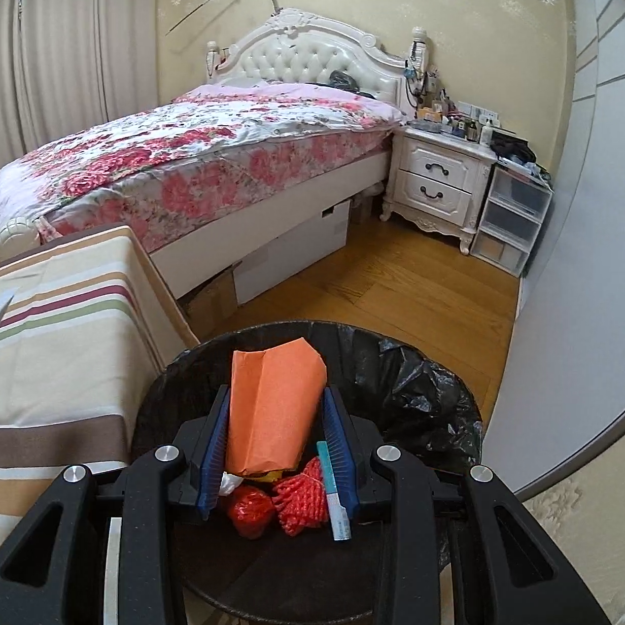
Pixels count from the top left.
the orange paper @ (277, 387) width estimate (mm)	31
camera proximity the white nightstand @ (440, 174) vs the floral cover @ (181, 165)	floral cover
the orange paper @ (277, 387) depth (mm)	114
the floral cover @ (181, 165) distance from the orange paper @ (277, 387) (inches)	27
